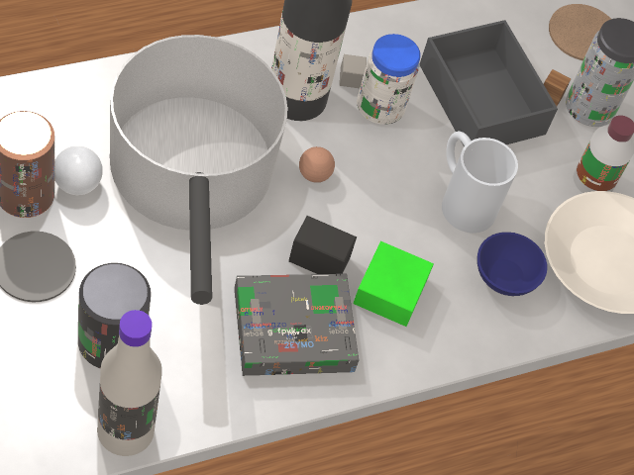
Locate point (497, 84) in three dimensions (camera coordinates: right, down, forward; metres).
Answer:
(0.231, -0.196, 1.904)

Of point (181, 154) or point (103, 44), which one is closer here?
point (181, 154)

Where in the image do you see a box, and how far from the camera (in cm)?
[392, 283], 168.0 cm

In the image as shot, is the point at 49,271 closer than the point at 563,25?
Yes

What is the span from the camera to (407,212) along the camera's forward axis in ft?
5.84

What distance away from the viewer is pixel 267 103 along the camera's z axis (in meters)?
1.75

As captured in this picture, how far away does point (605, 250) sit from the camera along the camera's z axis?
178.7 cm

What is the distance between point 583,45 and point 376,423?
791 mm

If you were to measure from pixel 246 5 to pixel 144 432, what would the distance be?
152.9 centimetres

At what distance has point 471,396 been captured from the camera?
8.244ft

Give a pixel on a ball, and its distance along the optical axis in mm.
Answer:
(77, 170), 1680 mm

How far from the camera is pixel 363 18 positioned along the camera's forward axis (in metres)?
1.94

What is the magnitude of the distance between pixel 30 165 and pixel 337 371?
40.4 centimetres

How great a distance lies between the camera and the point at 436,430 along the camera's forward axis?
97.16 inches

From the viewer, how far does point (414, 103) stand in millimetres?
1871

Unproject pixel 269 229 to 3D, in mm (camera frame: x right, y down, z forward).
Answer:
(-55, -10, 1738)

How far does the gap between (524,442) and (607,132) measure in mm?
856

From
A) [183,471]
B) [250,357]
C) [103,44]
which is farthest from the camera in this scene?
[103,44]

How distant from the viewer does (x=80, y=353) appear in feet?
5.30
